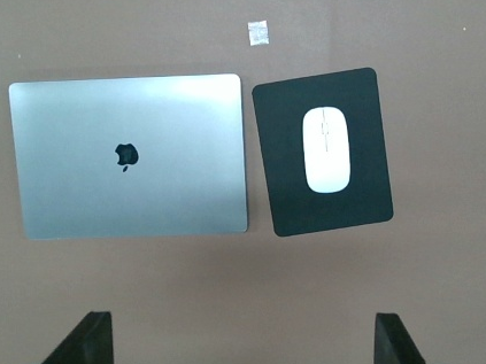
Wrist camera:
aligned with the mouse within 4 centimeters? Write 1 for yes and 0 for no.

0

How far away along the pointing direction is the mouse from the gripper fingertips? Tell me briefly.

43.3 centimeters more.

